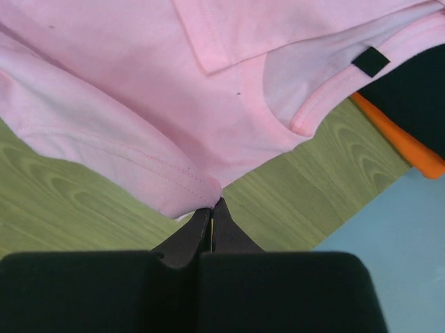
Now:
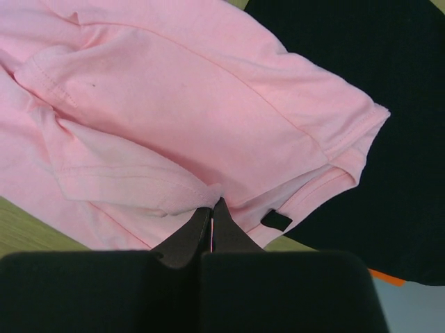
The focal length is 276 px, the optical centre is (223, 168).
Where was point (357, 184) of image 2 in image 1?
out of view
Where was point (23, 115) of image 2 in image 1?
out of view
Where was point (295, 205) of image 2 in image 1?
[394, 47]
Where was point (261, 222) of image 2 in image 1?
[352, 63]
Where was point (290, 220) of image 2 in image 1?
[387, 62]
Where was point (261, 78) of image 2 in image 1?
out of view
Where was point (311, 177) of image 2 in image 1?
[420, 15]
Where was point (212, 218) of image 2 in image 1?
on the gripper
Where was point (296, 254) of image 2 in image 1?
on the gripper
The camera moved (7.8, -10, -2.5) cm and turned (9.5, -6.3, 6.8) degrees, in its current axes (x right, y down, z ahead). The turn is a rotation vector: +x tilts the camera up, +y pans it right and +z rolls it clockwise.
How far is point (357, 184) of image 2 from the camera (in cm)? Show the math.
In image 1: out of view, so can't triangulate
Depth by eye: about 22.3 cm
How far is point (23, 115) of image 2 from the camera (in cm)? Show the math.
In image 1: out of view, so can't triangulate
Depth by eye: about 21.1 cm
